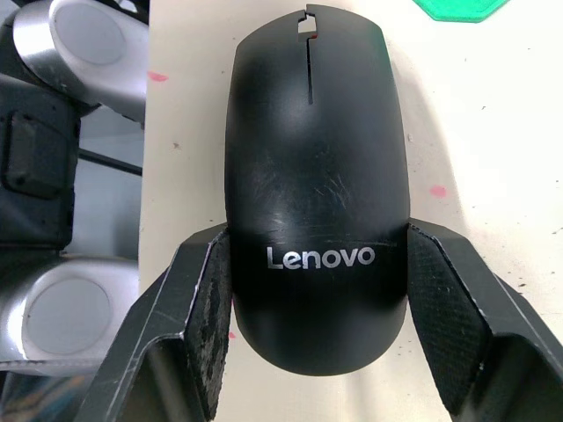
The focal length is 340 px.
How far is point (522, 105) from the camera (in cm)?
13.1
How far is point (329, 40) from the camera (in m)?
0.101
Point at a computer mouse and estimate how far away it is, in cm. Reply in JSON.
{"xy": [318, 206], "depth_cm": 8.5}
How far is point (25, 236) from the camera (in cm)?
25.3
